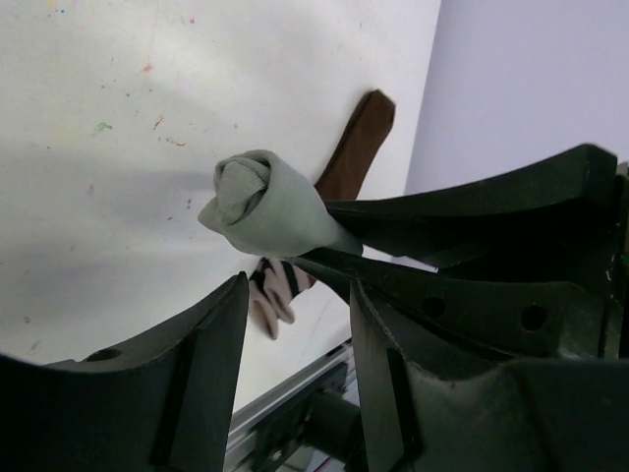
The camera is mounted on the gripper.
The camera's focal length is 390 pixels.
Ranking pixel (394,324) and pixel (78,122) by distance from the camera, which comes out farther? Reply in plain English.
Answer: Pixel (78,122) is more distant.
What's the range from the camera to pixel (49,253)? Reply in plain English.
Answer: 17.3 centimeters from the camera.
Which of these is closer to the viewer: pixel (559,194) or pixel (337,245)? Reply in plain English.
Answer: Pixel (559,194) is nearer the lens.
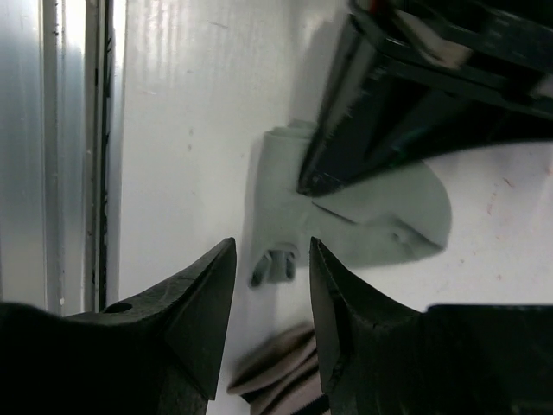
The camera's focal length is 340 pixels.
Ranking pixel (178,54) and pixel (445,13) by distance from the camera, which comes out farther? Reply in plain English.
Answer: Pixel (178,54) is more distant.
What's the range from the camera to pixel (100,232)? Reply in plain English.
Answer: 17.7 centimeters from the camera.
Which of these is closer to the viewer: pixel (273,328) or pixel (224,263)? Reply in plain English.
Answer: Pixel (224,263) is nearer the lens.
